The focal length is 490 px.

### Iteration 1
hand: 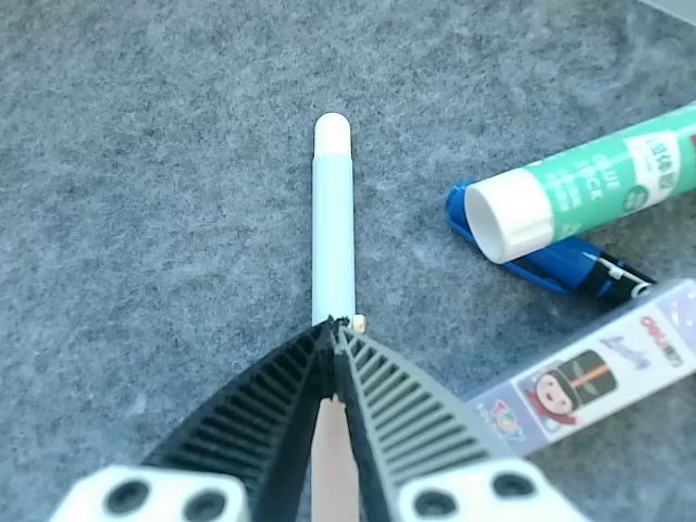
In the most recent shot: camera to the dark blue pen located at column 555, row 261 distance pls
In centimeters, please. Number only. 12.3

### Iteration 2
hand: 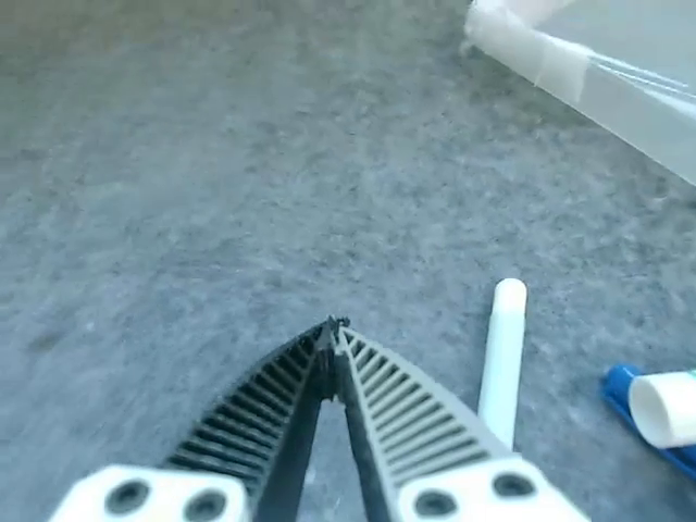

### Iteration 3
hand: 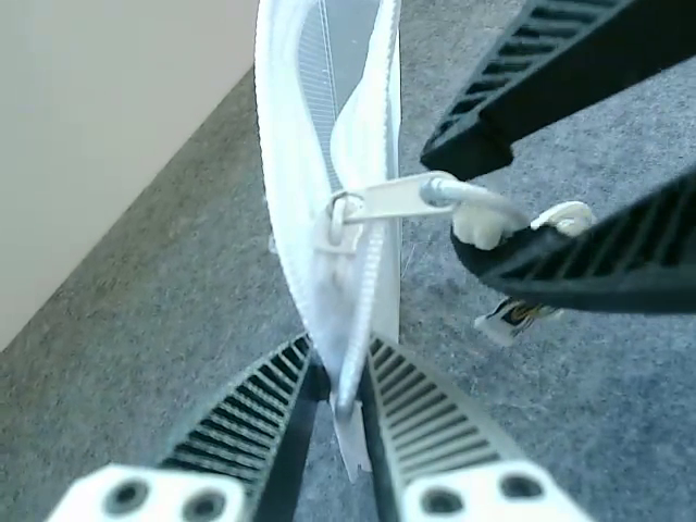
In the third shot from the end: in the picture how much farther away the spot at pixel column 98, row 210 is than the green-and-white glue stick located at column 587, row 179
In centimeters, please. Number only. 6.4
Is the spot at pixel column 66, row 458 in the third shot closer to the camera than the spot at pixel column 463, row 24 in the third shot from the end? No.
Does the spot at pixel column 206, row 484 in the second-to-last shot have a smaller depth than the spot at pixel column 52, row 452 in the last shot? Yes.
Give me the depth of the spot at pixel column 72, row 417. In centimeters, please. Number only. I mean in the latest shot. 35.8
